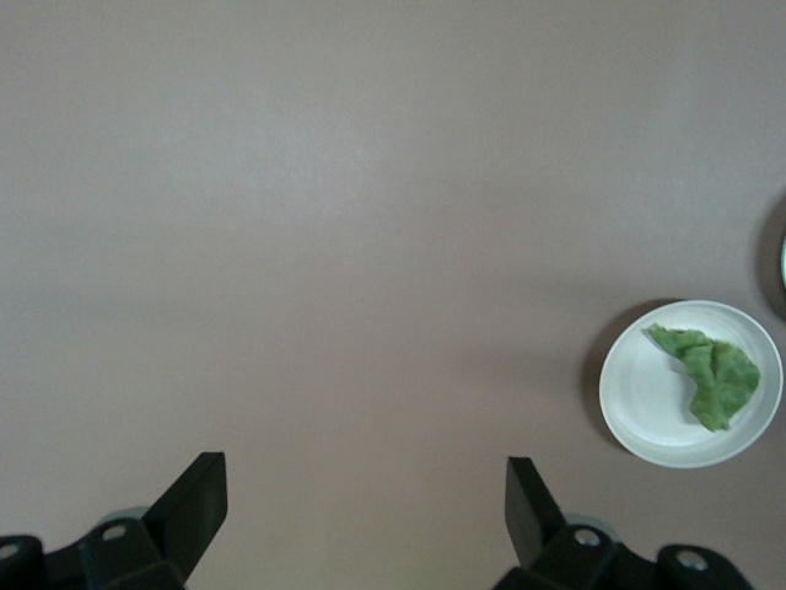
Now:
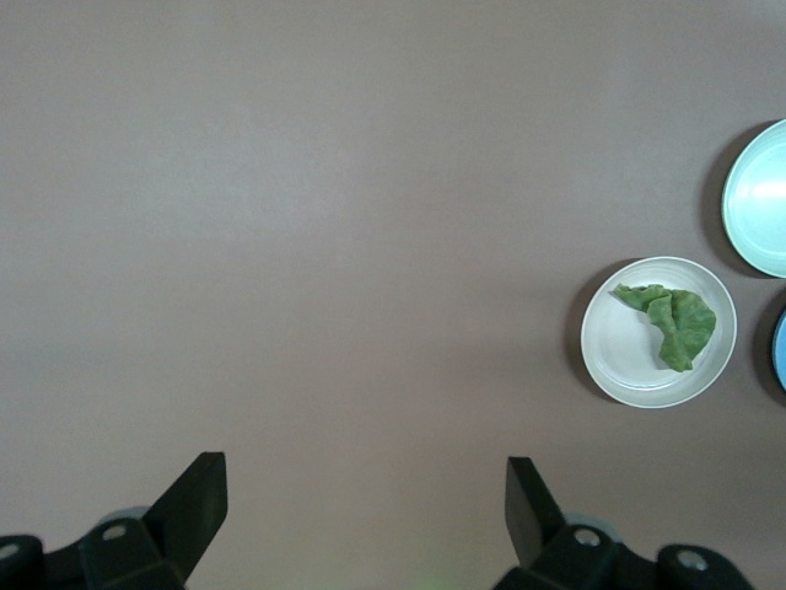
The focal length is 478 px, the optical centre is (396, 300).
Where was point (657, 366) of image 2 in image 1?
[685, 421]
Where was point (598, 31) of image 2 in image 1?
[663, 38]
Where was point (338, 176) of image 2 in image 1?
[354, 174]
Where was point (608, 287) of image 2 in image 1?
[641, 324]
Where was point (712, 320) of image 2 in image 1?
[755, 376]
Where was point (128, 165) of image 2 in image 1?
[136, 141]
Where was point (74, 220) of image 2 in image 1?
[77, 193]
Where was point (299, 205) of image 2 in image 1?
[309, 201]
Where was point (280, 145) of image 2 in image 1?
[296, 135]
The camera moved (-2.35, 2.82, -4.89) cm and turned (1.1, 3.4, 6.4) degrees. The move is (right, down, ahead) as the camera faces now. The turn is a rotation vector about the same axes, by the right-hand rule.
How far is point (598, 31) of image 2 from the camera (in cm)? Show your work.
Match in image 1: (663, 38)
Lens distortion: small
Corrected for the turn = (663, 38) rotated by (-1.1, -3.4, -6.4) degrees = (596, 32)
Parallax in x = 596 − 598 = -2 px, too small to triangulate
Estimated depth ≈ 56.8 cm
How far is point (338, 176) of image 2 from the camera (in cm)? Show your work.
Match in image 1: (354, 174)
Lens distortion: small
Corrected for the turn = (354, 174) rotated by (-1.1, -3.4, -6.4) degrees = (312, 190)
Parallax in x = 312 − 338 = -26 px
Pixels from centre = 312 − 396 = -84 px
Depth = (focal length × move right − pixels from centre × move ahead) / parallax = (478 × (-2.35) − (-84) × (-4.89)) / (-26) = (-1123.3 − 410.76) / (-26) = -1534.06 / (-26) = 59.0 cm
